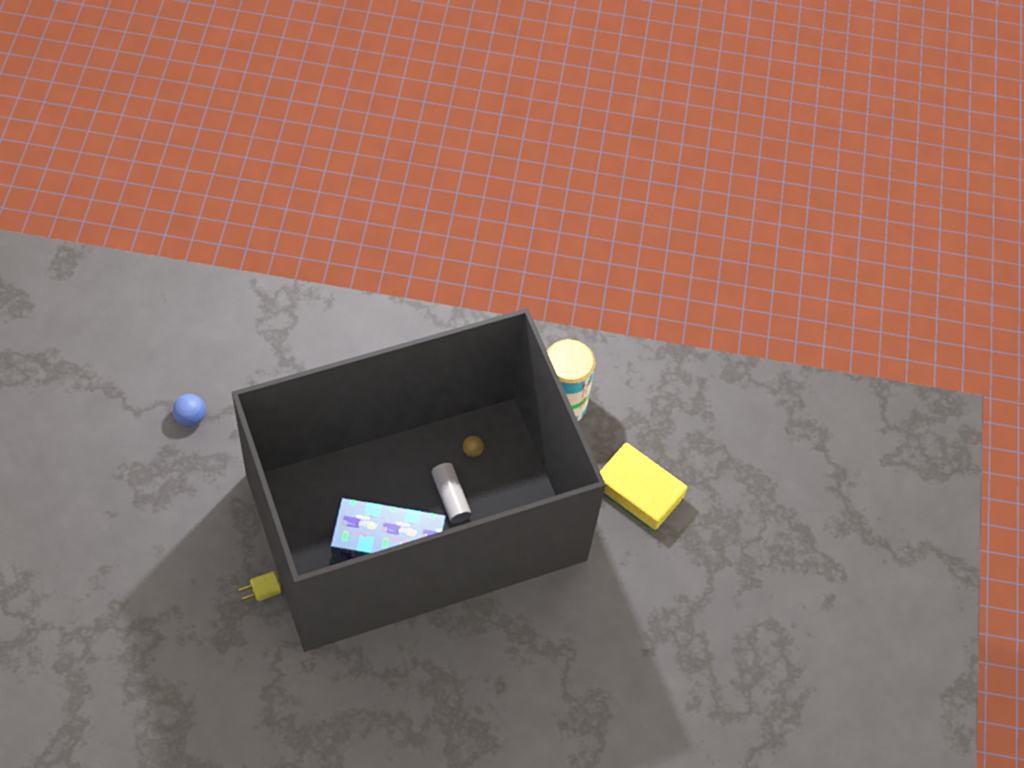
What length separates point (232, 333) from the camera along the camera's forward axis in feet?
7.474

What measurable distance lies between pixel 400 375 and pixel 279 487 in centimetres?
23.2

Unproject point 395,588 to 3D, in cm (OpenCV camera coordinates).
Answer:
(-14.0, 24.5, 198.6)

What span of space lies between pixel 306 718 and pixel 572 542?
390 mm

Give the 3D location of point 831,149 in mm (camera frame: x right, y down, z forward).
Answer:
(669, -491, 3468)

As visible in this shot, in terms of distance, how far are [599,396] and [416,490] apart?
0.946ft

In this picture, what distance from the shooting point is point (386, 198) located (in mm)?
3336

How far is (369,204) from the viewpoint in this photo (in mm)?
3326

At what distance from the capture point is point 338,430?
214.7cm

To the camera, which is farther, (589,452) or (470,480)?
(470,480)

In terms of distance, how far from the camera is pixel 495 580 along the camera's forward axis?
2082 mm

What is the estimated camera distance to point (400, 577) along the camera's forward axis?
196.3 cm

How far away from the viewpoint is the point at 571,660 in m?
2.071

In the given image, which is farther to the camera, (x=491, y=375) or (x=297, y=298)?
(x=297, y=298)

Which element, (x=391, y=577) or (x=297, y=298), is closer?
(x=391, y=577)

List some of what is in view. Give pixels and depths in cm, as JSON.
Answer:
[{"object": "sponge", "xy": [641, 487], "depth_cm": 215.8}, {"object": "cylinder", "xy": [451, 493], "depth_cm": 214.1}]

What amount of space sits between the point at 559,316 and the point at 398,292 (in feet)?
1.039

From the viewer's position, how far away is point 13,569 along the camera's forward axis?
208.6 centimetres
